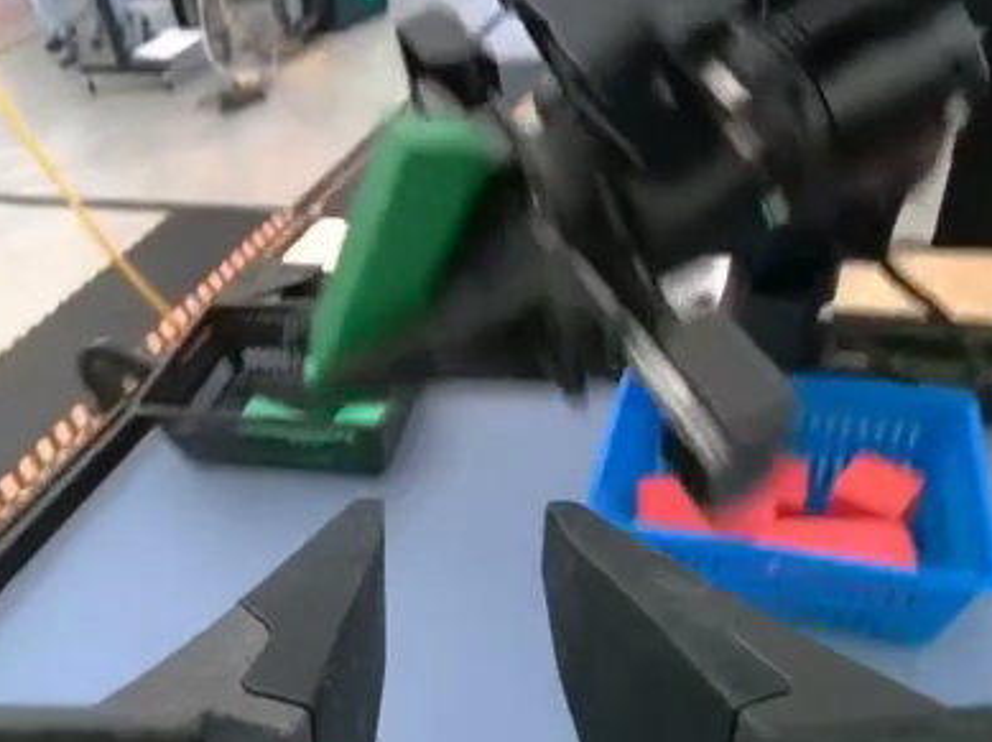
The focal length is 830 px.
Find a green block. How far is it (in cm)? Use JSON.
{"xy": [439, 159], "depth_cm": 21.0}
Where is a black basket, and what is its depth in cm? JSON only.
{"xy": [235, 360], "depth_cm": 55.5}
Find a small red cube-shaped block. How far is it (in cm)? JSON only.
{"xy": [881, 485], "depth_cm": 35.9}
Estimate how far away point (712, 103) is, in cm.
19.8
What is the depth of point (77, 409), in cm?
205.8
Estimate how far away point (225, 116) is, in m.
3.767
